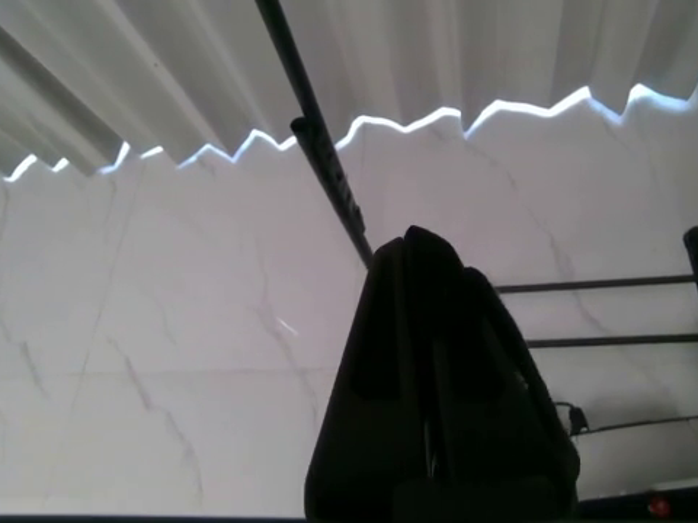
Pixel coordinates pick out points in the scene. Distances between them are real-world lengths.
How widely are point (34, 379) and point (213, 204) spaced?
2.325ft

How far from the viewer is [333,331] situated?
4.042 feet

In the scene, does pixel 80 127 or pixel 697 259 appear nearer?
pixel 697 259

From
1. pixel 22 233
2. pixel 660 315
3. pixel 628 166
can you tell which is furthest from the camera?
pixel 22 233

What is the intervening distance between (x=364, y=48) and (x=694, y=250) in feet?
3.115

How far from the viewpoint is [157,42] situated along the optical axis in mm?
1218

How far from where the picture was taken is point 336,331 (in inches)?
48.27

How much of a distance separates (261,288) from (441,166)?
24.53 inches

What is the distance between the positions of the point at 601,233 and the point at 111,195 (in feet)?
4.913

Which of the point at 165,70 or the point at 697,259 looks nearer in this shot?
the point at 697,259

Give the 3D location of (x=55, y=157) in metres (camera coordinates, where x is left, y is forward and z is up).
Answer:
(1.009, 1.669, 0.359)

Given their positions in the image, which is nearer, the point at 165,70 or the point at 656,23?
the point at 656,23

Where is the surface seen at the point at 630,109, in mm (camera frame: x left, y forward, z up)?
(-797, 1303, 430)

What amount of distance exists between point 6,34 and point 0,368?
3.027 ft

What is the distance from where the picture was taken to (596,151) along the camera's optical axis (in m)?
1.275

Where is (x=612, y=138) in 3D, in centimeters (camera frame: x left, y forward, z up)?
(-73.3, 128.0, 34.1)

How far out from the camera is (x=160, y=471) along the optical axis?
3.839ft

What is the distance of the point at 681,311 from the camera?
1.056 meters

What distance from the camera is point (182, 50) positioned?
124.8 centimetres

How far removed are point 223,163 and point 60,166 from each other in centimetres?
63.2

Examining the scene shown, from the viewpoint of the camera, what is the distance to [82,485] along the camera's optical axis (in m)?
1.195

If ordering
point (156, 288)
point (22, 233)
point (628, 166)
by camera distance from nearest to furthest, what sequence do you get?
point (628, 166)
point (156, 288)
point (22, 233)

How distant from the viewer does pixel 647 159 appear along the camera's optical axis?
1.232 metres
